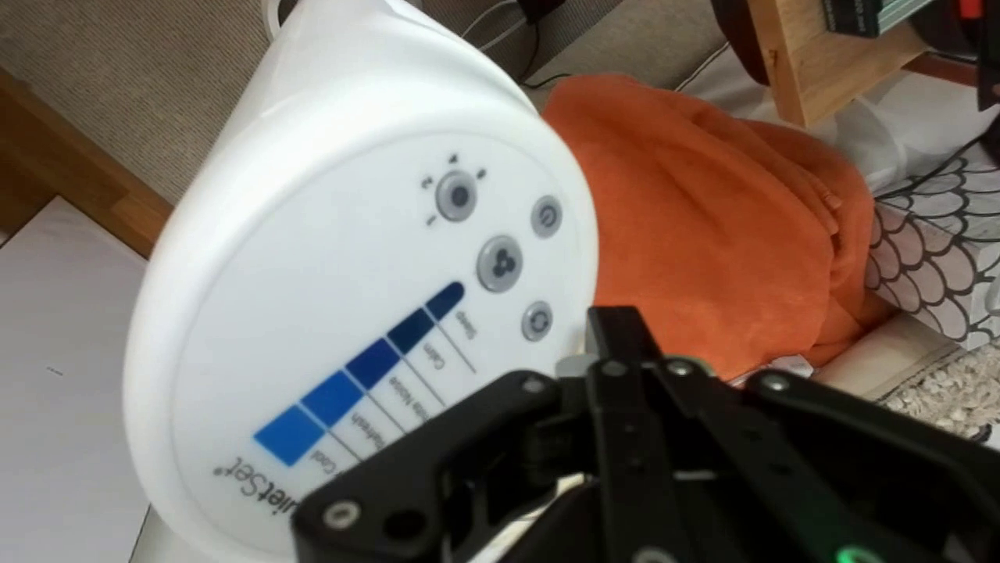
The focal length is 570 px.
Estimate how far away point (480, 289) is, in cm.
15.8
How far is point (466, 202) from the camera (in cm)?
14.8
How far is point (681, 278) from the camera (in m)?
0.50
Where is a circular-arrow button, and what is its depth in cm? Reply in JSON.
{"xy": [537, 322], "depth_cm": 17.4}
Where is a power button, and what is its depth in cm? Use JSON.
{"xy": [547, 216], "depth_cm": 16.7}
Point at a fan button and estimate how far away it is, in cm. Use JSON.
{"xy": [500, 265], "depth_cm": 15.9}
